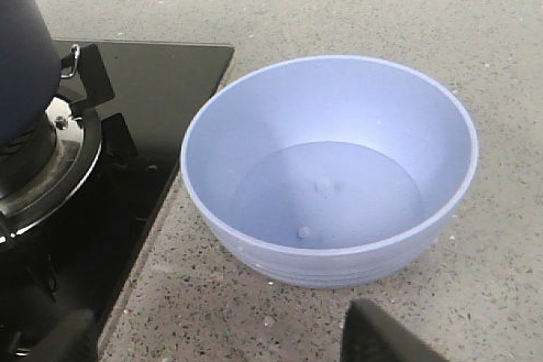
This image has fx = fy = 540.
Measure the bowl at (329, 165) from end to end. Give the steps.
Physical span ≈ 13.8 cm
Opposite edges: (181, 171), (474, 171)
Span in pixels = 474 - 181 = 293 px
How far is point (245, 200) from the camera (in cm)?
33.5
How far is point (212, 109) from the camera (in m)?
0.31
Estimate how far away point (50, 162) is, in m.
0.39
